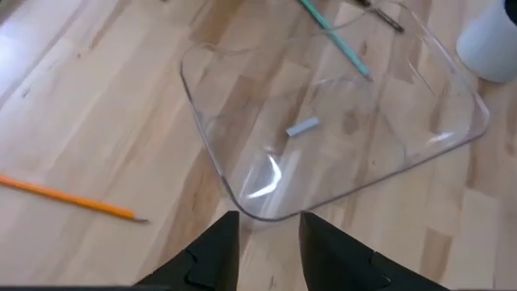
[request] From the tips of the fingers, how far is it to the yellow pencil at (54, 193)? Round it.
[reply] 29 centimetres
